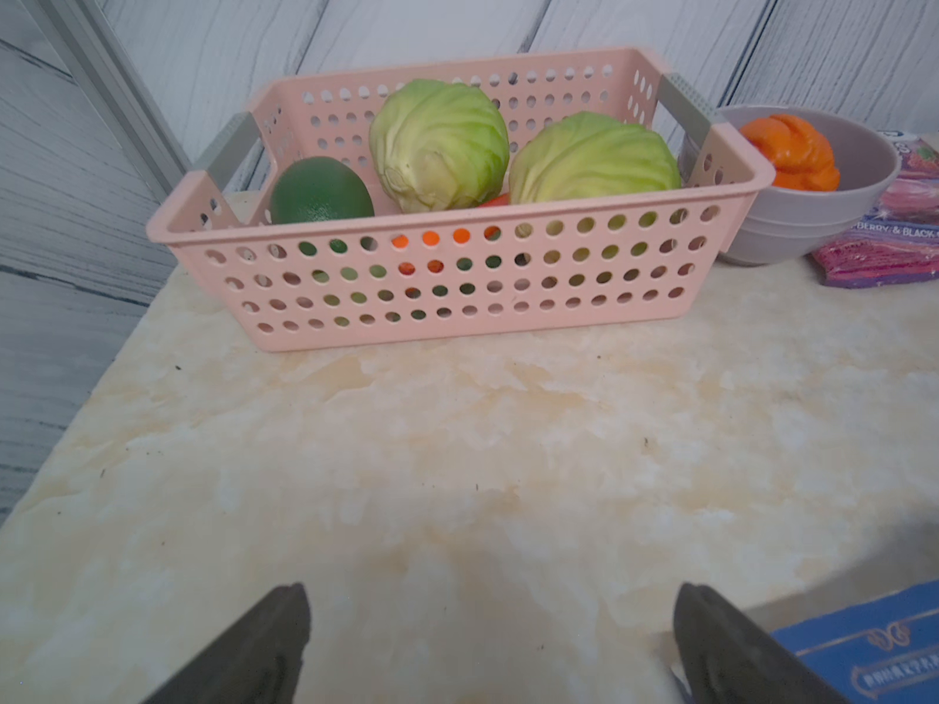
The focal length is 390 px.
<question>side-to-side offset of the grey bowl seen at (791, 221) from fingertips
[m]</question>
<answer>0.181 m to the right.</answer>
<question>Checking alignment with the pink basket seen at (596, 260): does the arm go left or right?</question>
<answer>Right.</answer>
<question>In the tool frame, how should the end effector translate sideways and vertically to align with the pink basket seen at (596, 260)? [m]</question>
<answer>0.064 m to the right; 0.039 m up.</answer>
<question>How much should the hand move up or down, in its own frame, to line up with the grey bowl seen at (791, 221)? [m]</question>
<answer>0.052 m up.</answer>
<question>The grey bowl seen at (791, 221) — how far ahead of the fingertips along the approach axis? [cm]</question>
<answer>Around 16.7 cm.</answer>
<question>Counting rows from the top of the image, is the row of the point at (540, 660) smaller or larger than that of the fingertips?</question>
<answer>Larger.</answer>
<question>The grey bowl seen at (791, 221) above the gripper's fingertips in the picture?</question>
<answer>Yes.</answer>
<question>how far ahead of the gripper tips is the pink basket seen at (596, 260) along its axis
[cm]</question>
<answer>Around 13.6 cm.</answer>
